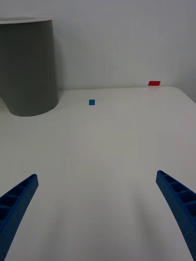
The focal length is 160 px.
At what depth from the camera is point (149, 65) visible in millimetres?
559

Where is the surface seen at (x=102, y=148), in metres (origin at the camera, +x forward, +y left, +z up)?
(0.357, -0.013, -0.037)

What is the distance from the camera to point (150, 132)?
397 mm

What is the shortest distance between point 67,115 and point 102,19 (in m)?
0.302

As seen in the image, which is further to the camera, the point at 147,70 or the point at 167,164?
the point at 147,70

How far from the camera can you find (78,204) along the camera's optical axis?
0.847 feet

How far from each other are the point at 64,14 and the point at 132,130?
15.09 inches

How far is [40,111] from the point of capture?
1.529ft

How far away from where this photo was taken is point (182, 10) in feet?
1.527

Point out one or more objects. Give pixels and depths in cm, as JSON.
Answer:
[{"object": "gray bin", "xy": [28, 69], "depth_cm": 37.9}]

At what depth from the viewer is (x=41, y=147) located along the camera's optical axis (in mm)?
361

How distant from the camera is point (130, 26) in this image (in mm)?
483

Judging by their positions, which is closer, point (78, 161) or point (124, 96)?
point (78, 161)

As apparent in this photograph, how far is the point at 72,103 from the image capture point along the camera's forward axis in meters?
0.520

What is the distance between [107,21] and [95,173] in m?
0.441

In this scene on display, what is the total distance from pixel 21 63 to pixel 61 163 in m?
0.245

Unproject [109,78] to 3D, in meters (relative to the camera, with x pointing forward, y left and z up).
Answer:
(0.583, -0.047, 0.192)

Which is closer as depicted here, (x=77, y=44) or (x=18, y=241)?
(x=18, y=241)
